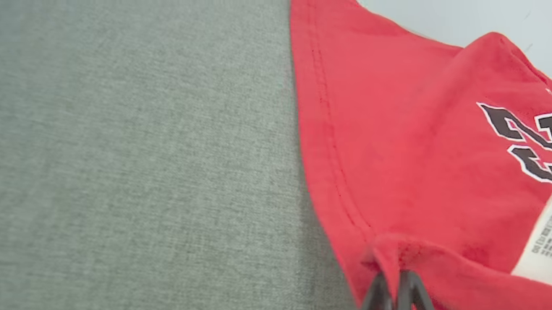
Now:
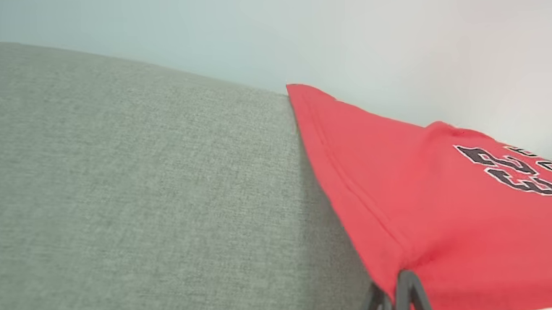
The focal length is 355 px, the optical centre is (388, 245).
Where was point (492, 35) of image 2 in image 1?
out of view
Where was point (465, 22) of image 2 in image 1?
out of view
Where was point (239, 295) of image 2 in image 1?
[223, 43]
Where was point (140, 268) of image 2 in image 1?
[148, 15]
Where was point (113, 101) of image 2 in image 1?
out of view
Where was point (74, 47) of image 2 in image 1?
out of view
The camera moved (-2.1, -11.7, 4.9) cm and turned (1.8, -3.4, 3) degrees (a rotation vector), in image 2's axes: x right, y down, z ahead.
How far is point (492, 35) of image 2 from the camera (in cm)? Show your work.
In image 1: out of view, so can't triangulate
Depth ~ 39.0 cm
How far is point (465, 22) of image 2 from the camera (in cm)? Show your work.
In image 1: out of view, so can't triangulate
Depth ~ 37.8 cm
